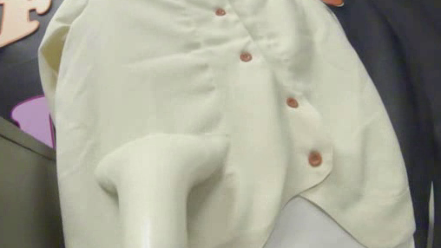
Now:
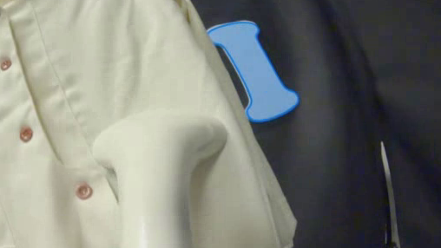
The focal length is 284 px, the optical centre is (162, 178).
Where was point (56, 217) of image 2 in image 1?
[268, 115]
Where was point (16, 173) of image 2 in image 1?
[234, 80]
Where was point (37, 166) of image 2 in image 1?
[254, 79]
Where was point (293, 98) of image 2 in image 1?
hidden
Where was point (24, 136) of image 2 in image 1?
[243, 59]
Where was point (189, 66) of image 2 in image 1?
[346, 55]
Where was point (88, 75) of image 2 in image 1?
[285, 39]
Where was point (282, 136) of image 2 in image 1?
hidden
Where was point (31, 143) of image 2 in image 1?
[249, 65]
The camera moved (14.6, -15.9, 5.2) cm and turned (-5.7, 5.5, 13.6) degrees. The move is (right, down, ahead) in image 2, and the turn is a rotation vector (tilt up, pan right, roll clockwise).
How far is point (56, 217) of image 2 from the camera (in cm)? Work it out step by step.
Same point in image 1: (268, 115)
Lens distortion: too large to triangulate
Depth ≈ 22.0 cm
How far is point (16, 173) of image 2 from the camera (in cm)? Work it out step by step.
Same point in image 1: (234, 80)
Lens distortion: too large to triangulate
Depth ≈ 22.6 cm
